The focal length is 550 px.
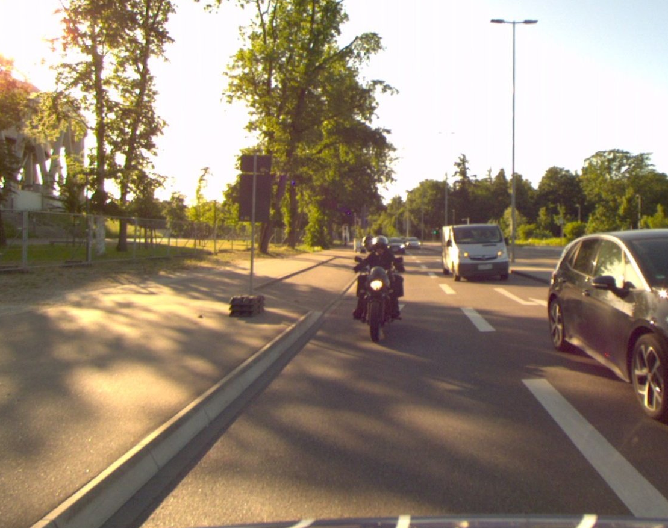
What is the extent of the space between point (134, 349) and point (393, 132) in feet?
137

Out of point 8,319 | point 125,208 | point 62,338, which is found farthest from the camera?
point 125,208

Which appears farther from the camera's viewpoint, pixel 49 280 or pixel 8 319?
pixel 49 280

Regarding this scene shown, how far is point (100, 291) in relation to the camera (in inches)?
591

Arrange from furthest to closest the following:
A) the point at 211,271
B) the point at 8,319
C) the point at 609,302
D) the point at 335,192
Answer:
the point at 335,192, the point at 211,271, the point at 8,319, the point at 609,302

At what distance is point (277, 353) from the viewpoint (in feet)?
25.9

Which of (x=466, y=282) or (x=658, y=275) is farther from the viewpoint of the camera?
(x=466, y=282)

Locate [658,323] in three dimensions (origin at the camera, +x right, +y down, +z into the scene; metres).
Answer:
(2.62, 0.48, 4.12)

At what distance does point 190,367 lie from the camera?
685 centimetres

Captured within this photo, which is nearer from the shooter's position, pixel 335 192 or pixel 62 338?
pixel 62 338

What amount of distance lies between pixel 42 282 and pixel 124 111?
15.0 meters

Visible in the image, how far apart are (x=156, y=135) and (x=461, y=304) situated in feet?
89.6

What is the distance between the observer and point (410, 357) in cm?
763

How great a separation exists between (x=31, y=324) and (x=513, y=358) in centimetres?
806

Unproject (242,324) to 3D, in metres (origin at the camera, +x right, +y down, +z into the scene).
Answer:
(-1.51, 1.06, 10.01)

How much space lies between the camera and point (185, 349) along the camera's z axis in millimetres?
7836

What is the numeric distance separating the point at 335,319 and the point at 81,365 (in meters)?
5.43

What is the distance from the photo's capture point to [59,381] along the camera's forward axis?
6.35 m

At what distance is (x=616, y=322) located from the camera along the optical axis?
4.74 metres

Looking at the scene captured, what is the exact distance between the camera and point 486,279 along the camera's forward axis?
763 inches

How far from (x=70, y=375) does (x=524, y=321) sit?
24.2 feet

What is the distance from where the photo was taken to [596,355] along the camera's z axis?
17.5 ft

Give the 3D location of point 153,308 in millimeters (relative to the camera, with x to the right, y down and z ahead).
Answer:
(-3654, 917, 12187)
